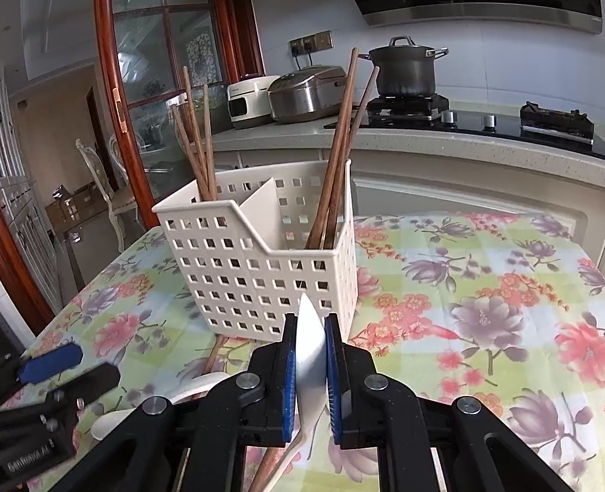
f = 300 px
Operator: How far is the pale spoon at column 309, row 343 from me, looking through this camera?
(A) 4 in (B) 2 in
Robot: A
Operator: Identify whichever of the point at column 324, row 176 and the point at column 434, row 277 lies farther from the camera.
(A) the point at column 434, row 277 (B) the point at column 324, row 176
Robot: A
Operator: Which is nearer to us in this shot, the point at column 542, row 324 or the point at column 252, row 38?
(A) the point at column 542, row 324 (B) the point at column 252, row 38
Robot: A
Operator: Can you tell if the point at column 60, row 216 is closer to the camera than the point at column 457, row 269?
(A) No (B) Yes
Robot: A
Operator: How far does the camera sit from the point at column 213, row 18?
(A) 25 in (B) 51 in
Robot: B
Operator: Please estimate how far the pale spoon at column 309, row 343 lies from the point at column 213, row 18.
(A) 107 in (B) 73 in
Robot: B
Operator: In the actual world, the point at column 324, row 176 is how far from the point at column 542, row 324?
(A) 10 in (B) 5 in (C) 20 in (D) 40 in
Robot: A
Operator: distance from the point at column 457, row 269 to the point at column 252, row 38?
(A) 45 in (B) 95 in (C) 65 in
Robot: C
